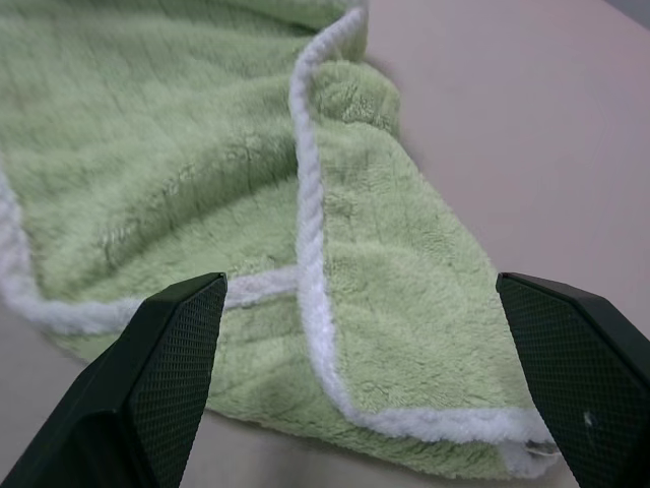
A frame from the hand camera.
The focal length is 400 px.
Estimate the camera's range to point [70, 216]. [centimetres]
14 cm.
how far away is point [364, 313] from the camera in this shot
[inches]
5 in.
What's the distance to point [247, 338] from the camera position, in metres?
0.13 m.
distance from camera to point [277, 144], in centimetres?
15 cm.
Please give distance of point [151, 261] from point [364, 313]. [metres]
0.07 m.
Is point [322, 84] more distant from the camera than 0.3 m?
No.
